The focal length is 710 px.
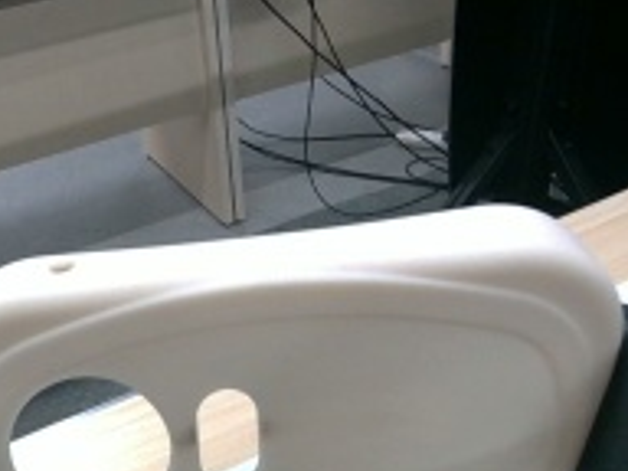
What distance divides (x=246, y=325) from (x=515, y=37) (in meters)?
1.452

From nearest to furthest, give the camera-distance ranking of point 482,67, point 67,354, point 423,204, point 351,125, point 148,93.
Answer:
point 67,354
point 482,67
point 148,93
point 423,204
point 351,125

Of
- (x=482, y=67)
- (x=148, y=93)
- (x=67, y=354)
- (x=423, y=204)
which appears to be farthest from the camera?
(x=423, y=204)

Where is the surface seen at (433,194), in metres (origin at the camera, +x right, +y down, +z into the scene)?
(0.301, -0.103, 1.931)

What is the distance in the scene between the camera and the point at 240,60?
5.468 ft

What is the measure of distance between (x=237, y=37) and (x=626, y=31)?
772 mm

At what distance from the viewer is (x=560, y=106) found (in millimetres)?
1489

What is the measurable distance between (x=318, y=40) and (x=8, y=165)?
30.93 inches

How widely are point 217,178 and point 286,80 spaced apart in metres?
0.294

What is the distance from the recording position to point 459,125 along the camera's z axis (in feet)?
4.952

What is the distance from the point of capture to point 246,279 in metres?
0.074

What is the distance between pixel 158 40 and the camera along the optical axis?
1.541 meters

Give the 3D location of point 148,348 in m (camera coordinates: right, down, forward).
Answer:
(-0.018, 0.012, 0.073)

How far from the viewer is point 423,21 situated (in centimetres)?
192.2

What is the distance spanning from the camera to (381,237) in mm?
82

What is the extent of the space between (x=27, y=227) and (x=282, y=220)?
28.18 inches

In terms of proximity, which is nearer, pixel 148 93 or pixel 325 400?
pixel 325 400

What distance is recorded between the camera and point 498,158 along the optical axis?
1.549m

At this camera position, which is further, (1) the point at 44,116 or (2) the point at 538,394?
(1) the point at 44,116

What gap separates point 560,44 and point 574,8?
6.4cm

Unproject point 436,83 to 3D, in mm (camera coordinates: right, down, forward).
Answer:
(404, -514, 2553)

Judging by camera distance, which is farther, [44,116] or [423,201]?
[423,201]

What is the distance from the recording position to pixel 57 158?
223.3cm
